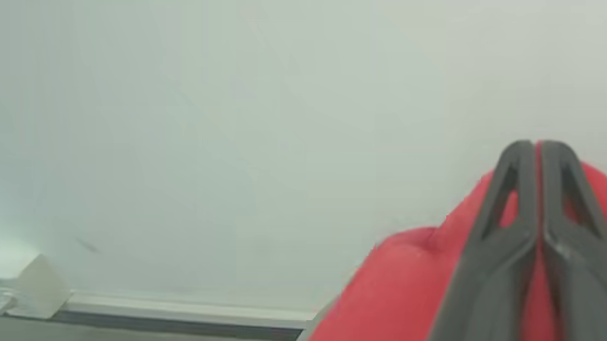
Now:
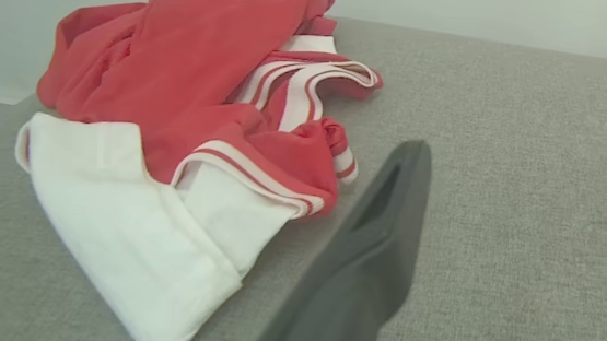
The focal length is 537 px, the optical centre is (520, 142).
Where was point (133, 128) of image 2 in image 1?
out of view
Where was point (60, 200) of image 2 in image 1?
out of view
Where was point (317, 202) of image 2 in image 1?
out of view
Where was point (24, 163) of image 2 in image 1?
out of view
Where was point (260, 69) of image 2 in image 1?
out of view
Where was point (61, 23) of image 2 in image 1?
out of view
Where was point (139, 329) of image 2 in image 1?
out of view
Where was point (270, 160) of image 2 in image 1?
out of view
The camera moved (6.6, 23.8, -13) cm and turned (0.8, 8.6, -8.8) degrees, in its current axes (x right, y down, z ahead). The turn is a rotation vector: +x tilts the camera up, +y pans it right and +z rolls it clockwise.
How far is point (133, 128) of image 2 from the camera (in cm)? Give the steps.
Match in image 1: out of view, so can't triangulate
Depth by eye ~ 25.4 cm
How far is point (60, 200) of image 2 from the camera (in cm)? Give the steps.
Match in image 1: out of view, so can't triangulate
Depth by eye ~ 20.8 cm
